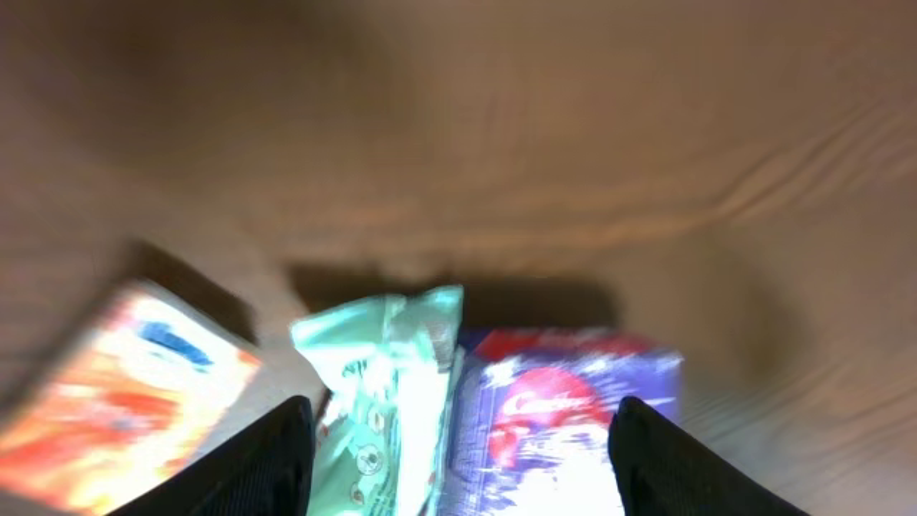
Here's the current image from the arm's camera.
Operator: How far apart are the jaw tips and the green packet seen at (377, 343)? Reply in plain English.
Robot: 96 mm.
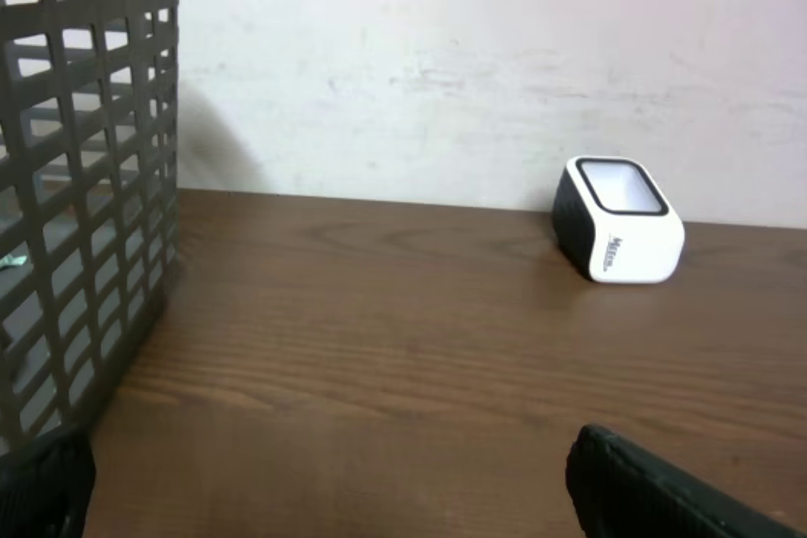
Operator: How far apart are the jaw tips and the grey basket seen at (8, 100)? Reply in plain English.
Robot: 153 mm.
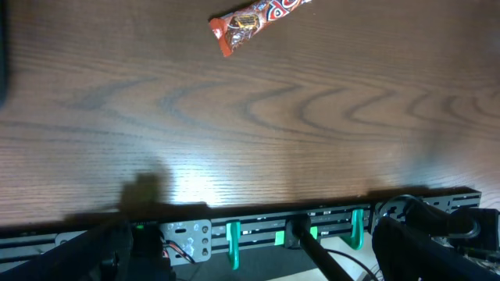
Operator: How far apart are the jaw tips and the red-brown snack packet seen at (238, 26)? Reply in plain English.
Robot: 318 mm.
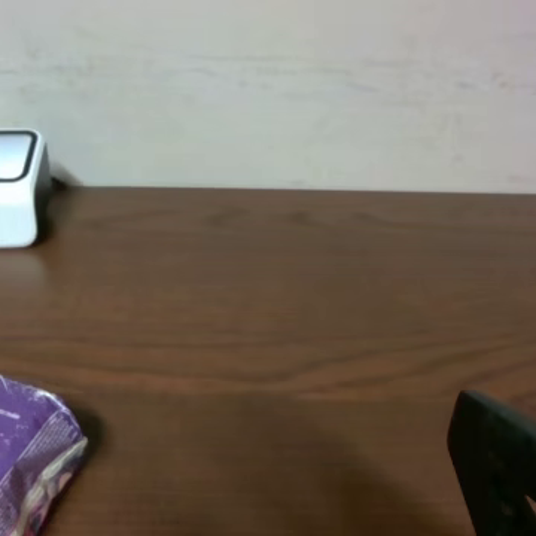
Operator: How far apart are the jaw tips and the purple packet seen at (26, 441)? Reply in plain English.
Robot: 155 mm.
